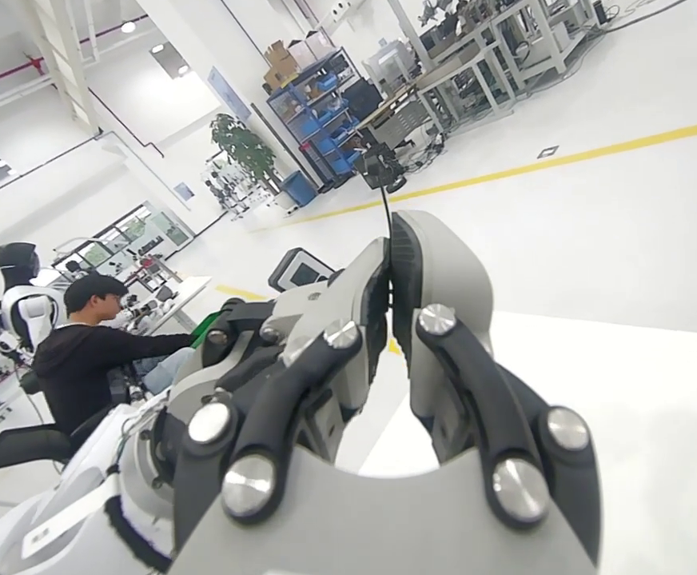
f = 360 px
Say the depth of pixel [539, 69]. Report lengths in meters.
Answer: 2.964m.
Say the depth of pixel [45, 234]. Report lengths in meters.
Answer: 6.155m.
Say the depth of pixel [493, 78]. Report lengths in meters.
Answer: 3.330m.
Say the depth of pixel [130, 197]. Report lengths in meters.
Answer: 6.653m.
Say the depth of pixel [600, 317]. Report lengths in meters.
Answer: 1.172m.
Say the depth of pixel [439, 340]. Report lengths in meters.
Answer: 0.085m.
